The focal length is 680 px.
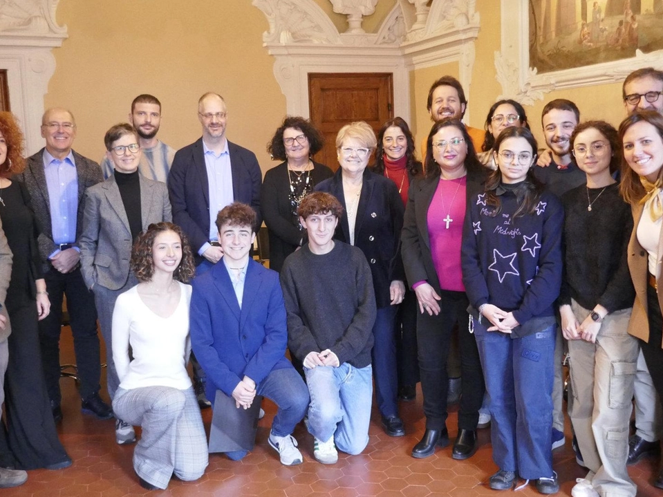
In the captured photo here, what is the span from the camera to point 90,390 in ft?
12.6

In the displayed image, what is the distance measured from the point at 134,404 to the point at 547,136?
2312 mm

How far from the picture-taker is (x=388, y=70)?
7.49 m

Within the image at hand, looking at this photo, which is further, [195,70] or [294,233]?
[195,70]

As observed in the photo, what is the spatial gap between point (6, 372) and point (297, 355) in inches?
53.2

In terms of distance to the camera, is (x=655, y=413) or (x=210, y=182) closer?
(x=655, y=413)

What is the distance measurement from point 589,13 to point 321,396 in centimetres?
362

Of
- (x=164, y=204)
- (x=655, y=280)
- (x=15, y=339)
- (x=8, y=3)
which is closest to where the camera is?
(x=655, y=280)

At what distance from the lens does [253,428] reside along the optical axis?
3.32m

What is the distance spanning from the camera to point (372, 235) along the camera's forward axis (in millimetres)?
3468

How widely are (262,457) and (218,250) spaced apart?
42.6 inches

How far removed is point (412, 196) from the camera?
326 cm

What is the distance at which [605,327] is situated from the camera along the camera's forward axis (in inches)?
107

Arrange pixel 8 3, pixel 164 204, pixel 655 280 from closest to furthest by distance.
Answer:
1. pixel 655 280
2. pixel 164 204
3. pixel 8 3

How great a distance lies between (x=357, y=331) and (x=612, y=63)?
303 cm

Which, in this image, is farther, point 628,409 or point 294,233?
point 294,233

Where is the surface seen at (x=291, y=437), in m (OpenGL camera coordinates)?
(-0.20, -0.93, -3.34)

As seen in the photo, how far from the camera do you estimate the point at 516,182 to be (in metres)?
2.82

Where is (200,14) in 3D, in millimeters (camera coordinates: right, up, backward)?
(-1302, 2321, -6668)

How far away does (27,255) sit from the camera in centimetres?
306

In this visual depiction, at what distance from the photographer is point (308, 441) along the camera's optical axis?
347 centimetres

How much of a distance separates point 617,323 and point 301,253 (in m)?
1.43

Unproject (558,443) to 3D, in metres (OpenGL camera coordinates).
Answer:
(1.07, -0.93, -3.26)
